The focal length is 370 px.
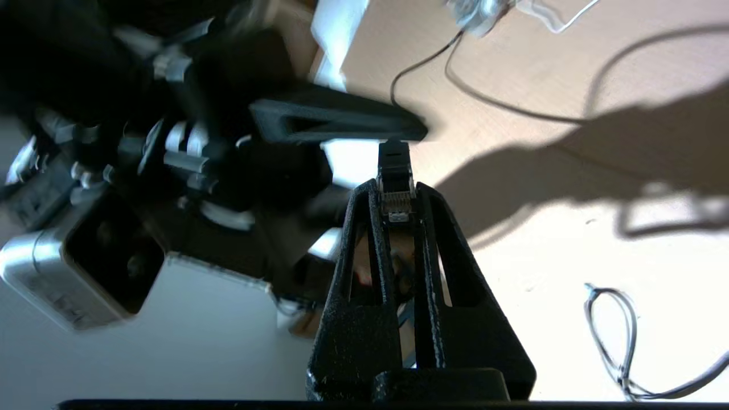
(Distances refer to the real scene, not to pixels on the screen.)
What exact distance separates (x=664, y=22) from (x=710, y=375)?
307mm

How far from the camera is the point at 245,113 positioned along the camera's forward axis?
171 millimetres

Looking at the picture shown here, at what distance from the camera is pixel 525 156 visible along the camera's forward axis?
45.0cm

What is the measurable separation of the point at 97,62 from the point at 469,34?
551 millimetres

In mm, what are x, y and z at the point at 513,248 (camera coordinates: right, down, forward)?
(175, 49, 439)

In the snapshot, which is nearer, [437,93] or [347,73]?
[437,93]

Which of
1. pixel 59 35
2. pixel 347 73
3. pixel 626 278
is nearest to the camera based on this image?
pixel 59 35

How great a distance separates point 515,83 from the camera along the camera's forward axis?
0.49 metres

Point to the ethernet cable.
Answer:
(396, 200)

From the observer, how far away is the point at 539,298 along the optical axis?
1.300 ft

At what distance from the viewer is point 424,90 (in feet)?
2.23

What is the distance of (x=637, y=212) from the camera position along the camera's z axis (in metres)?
0.33

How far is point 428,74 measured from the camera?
0.68 meters

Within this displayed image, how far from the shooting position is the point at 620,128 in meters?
0.36

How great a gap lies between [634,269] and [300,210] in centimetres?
30.3

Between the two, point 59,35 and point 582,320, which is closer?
point 59,35

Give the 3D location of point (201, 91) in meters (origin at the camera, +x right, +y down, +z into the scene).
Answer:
(-0.071, -0.050, 0.157)

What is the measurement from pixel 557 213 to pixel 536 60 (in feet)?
0.67
